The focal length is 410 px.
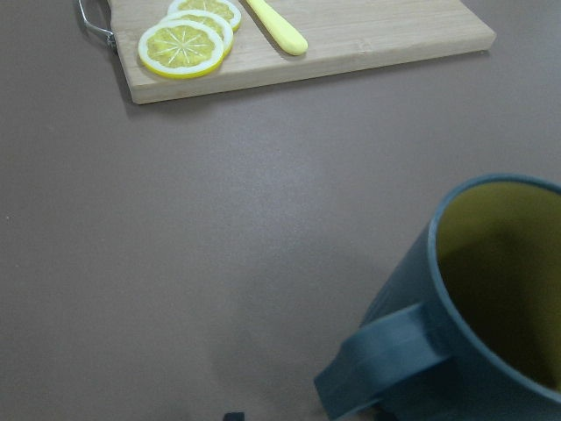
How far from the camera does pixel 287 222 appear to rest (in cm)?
24.3

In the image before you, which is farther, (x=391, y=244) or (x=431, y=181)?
(x=431, y=181)

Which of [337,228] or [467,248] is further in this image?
[337,228]

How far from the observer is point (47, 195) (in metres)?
0.233

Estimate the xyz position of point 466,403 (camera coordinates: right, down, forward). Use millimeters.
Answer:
(59, 60, 129)

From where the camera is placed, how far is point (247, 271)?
0.727 ft

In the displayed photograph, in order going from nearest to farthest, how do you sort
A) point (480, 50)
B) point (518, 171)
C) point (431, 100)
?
point (518, 171), point (431, 100), point (480, 50)

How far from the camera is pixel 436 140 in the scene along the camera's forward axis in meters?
0.302

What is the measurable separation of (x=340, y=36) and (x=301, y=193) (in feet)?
0.518

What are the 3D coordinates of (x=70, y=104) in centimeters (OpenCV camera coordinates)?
(-14.2, -7.3, 27.5)

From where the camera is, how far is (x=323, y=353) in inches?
7.92

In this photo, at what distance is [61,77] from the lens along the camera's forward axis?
0.949ft

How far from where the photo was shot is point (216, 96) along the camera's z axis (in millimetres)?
298

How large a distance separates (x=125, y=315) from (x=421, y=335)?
142 mm

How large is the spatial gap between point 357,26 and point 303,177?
166mm

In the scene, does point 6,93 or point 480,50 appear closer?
point 6,93

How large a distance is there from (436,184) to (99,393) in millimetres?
231

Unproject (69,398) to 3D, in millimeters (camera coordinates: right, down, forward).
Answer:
(-92, 81, 176)

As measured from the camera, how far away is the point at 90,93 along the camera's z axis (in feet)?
0.933

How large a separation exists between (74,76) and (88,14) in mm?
80

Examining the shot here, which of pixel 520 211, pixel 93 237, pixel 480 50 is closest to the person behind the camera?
pixel 520 211

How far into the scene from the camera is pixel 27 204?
228 millimetres

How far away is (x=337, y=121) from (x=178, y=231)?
144mm
